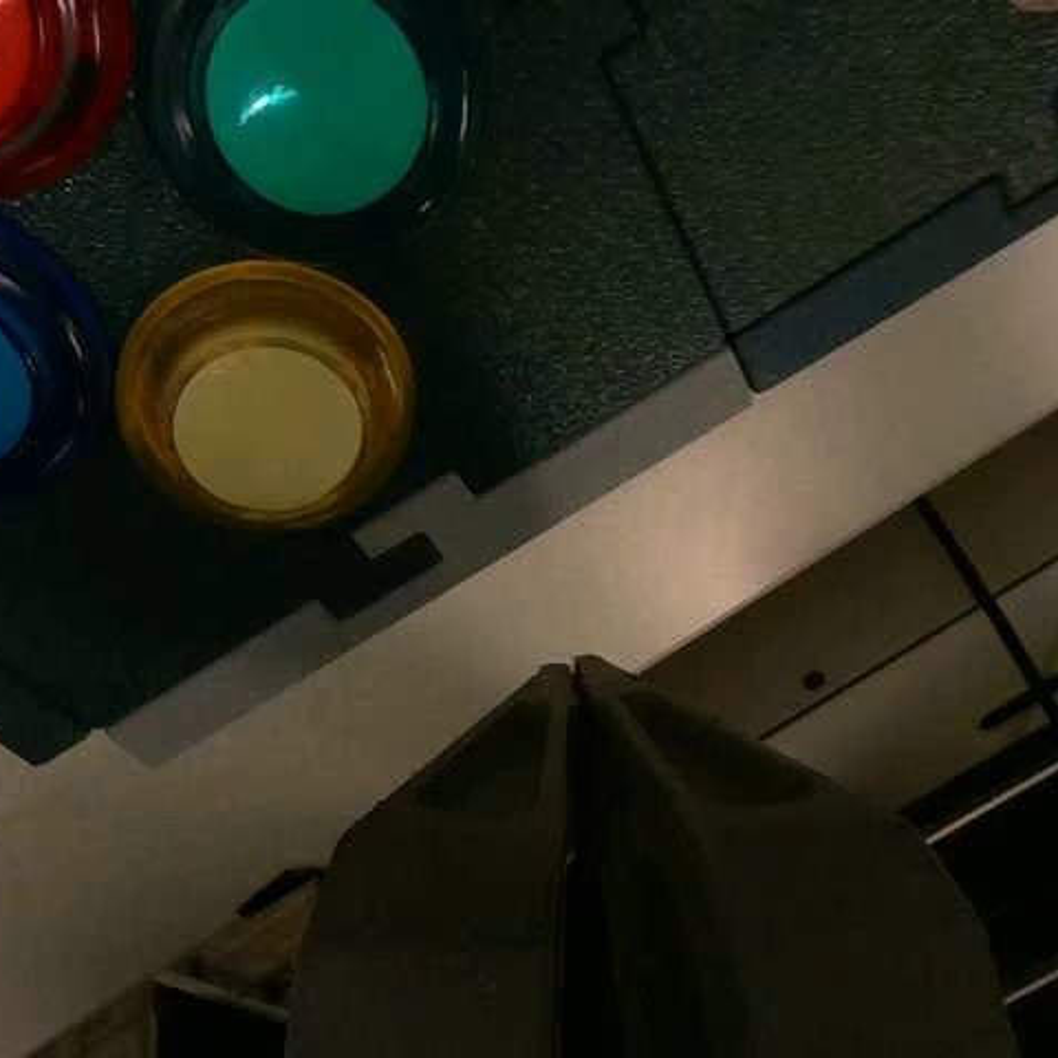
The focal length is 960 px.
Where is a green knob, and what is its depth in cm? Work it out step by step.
Location: (309, 82)
Endpoints: (199, 108), (428, 108)
Span in pixels = 428 − 199 = 229 px
True span ≈ 2.3 cm
Distance from the camera = focal length × true span / span in pixels = 960 × 2.3 / 229 = 9.6 cm
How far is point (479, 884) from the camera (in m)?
0.075
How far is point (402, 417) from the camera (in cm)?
11.9
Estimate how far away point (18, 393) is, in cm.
9.8
